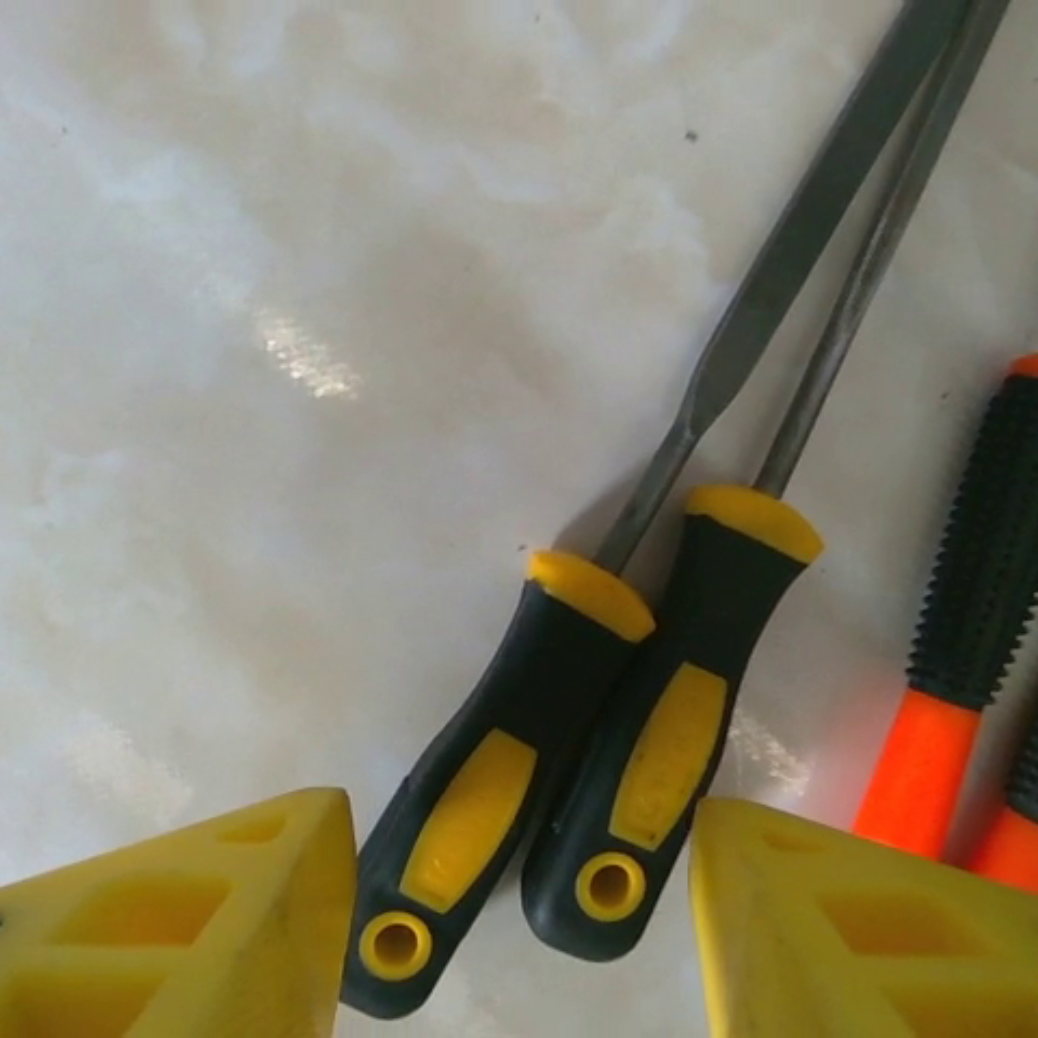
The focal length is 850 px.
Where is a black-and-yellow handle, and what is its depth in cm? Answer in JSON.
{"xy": [597, 870], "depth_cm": 10.0}
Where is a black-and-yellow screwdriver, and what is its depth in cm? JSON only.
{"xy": [442, 842], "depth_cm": 9.9}
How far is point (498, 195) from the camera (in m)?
0.107
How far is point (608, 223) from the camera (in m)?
0.109
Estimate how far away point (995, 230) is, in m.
0.113
